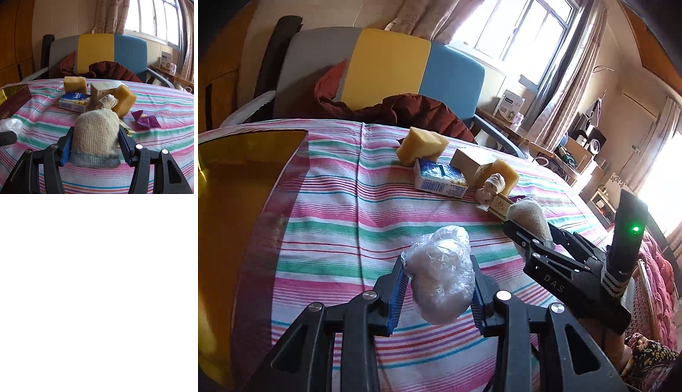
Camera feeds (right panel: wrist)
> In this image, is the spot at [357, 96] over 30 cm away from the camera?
yep
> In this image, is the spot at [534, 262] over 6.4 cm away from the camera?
yep
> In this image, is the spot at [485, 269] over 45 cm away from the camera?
nope
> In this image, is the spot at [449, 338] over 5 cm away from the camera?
yep
